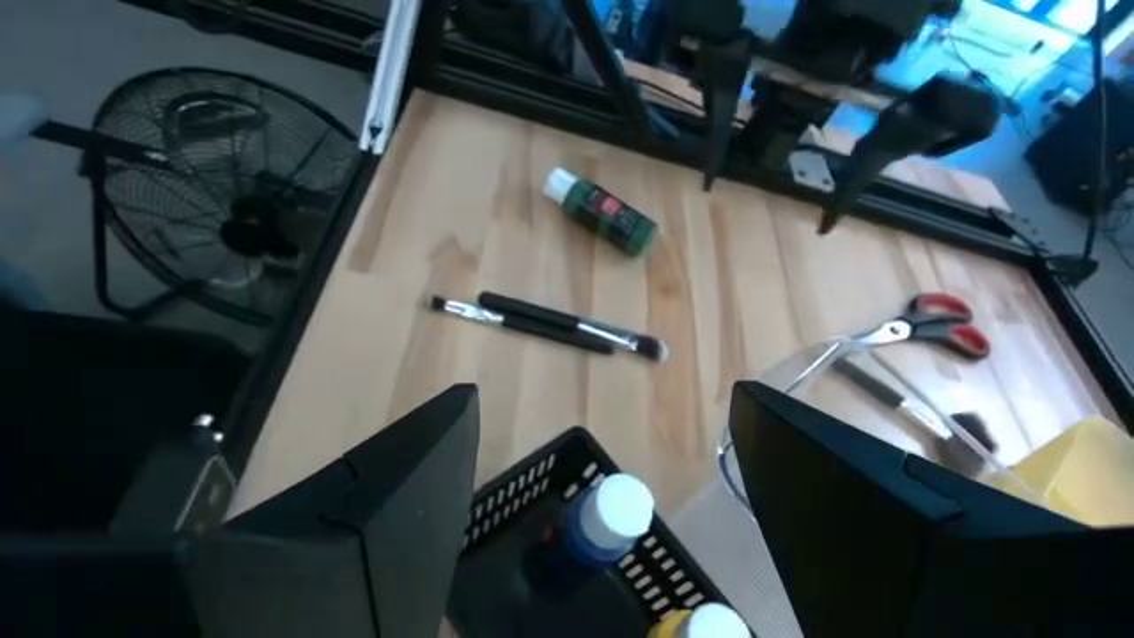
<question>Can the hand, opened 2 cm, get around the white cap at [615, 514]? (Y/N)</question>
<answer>N</answer>
